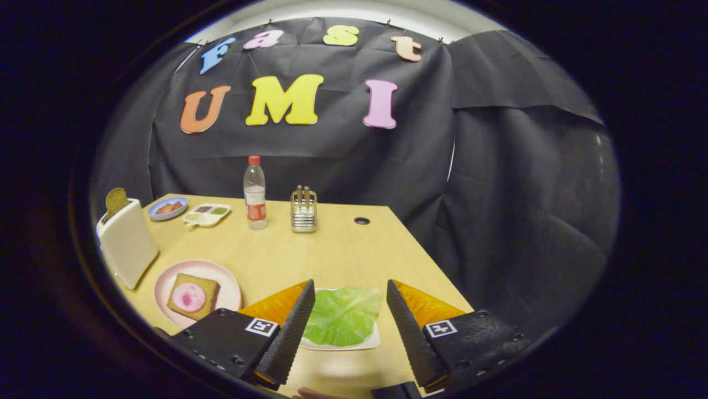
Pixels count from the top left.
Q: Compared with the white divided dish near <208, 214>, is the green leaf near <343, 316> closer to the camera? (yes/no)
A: yes
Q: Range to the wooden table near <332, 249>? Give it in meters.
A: I'd estimate 0.441 meters.
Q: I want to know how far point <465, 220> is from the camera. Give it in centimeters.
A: The camera is 76.4 centimeters from point <465, 220>.
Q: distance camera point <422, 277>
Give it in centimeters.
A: 35.6 centimeters.
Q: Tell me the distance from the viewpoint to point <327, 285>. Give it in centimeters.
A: Roughly 30.8 centimeters from the viewpoint.
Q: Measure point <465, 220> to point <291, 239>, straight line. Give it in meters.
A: 0.775 meters
